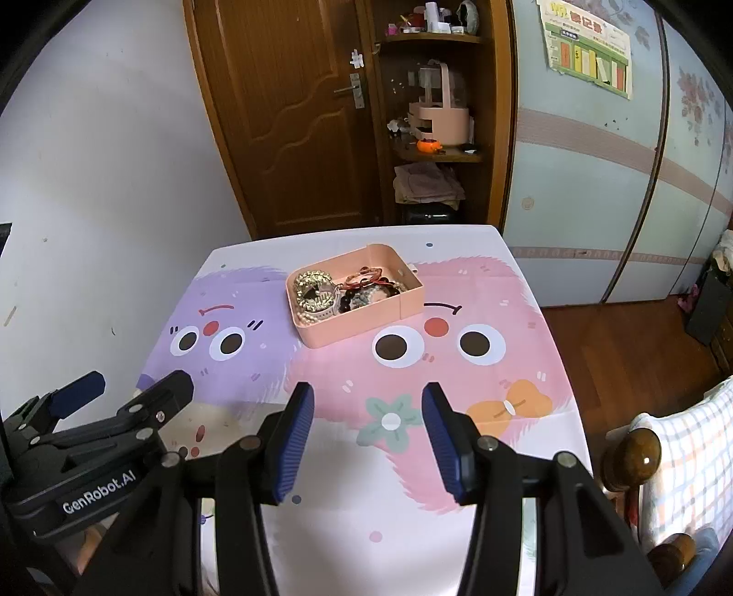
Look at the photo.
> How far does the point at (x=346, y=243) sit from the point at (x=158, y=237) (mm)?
Roughly 884 mm.
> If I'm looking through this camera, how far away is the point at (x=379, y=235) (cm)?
Roughly 54.6 cm.
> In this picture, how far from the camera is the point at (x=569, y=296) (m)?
Roughly 1.127 m.
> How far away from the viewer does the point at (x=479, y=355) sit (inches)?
Roughly 13.3 in.
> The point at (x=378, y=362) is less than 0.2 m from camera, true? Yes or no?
No.
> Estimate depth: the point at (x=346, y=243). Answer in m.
Roughly 0.540 m.
